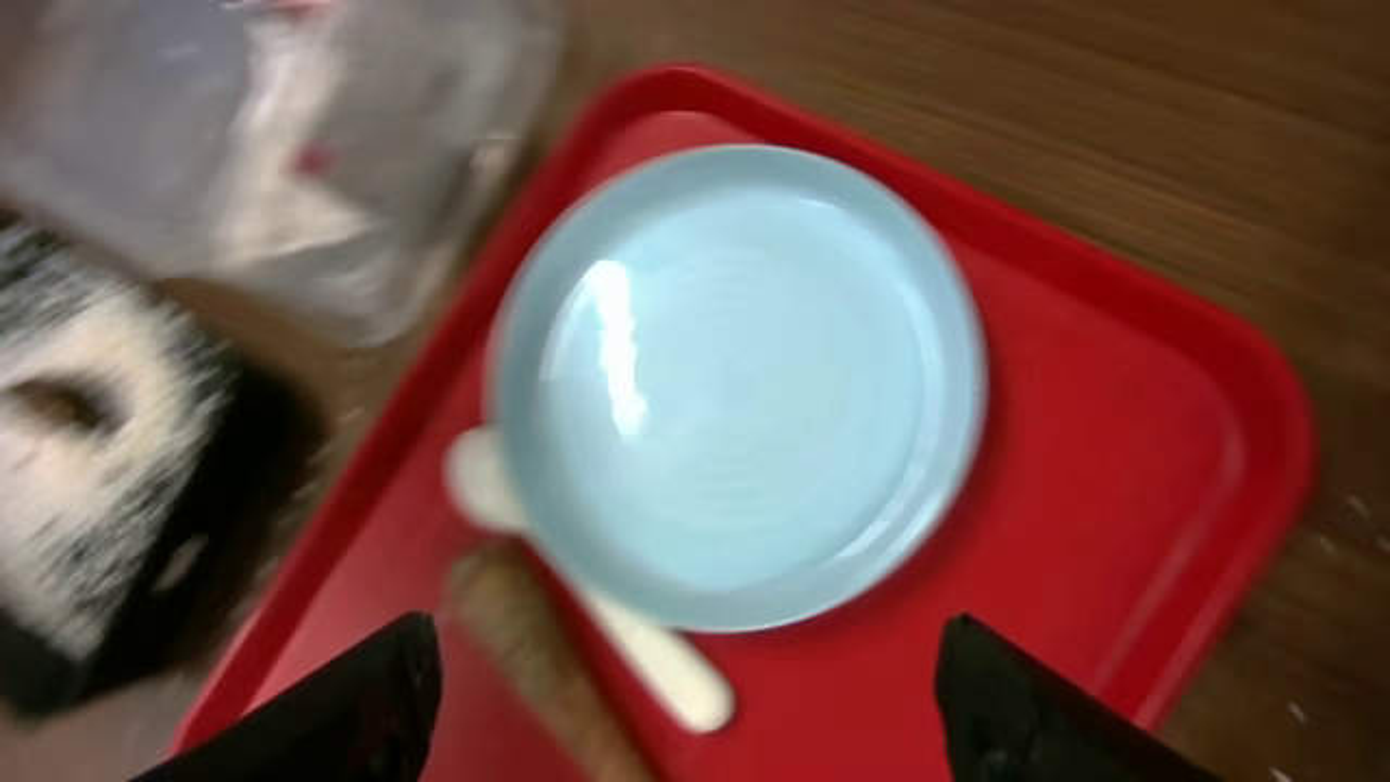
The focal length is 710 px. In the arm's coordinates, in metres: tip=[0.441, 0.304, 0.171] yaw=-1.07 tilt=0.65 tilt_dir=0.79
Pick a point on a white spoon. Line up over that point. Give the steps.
White spoon: at (489, 483)
Going straight down, the gripper lands at: (788, 572)
Error right in the picture ≈ -0.125 m
Error up in the picture ≈ 0.034 m
Picture right, in the arm's axes = (cos(yaw), sin(yaw)) = (cos(-1.07), sin(-1.07)) = (0.480, -0.877)
Picture up, in the arm's axes = (-sin(yaw), cos(yaw)) = (0.877, 0.480)
Move = error right · picture right + error up · picture up = -0.125 · (0.480, -0.877) + 0.034 · (0.877, 0.480) = (-0.030, 0.126) m
New position = tip + move = (0.441, 0.304) + (-0.030, 0.126) = (0.411, 0.430) m
Length of the move = √((-0.030)² + 0.126²) = 0.130 m
Lined up before moving (within 0.02 m)? 0.130 ≥ 0.02, so no
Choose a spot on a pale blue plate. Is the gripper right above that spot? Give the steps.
Pale blue plate: at (739, 381)
Going straight down, the gripper lands at: (788, 572)
Error right in the picture ≈ -0.019 m
Error up in the picture ≈ 0.074 m
Picture right, in the arm's axes = (cos(yaw), sin(yaw)) = (cos(-1.07), sin(-1.07)) = (0.480, -0.877)
Picture up, in the arm's axes = (-sin(yaw), cos(yaw)) = (0.877, 0.480)
Move = error right · picture right + error up · picture up = -0.019 · (0.480, -0.877) + 0.074 · (0.877, 0.480) = (0.056, 0.052) m
New position = tip + move = (0.441, 0.304) + (0.056, 0.052) = (0.497, 0.356) m
Length of the move = √(0.056² + 0.052²) = 0.076 m
Lined up (within 0.02 m)? 0.076 ≥ 0.02, so no
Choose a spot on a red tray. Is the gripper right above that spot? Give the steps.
Red tray: at (1130, 435)
Going straight down, the gripper lands at: (788, 572)
Error right in the picture ≈ 0.120 m
Error up in the picture ≈ 0.048 m
Picture right, in the arm's axes = (cos(yaw), sin(yaw)) = (cos(-1.07), sin(-1.07)) = (0.480, -0.877)
Picture up, in the arm's axes = (-sin(yaw), cos(yaw)) = (0.877, 0.480)
Move = error right · picture right + error up · picture up = 0.120 · (0.480, -0.877) + 0.048 · (0.877, 0.480) = (0.100, -0.082) m
New position = tip + move = (0.441, 0.304) + (0.100, -0.082) = (0.541, 0.222) m
Length of the move = √(0.100² + (-0.082)²) = 0.129 m
Lined up (within 0.02 m)? 0.129 ≥ 0.02, so no
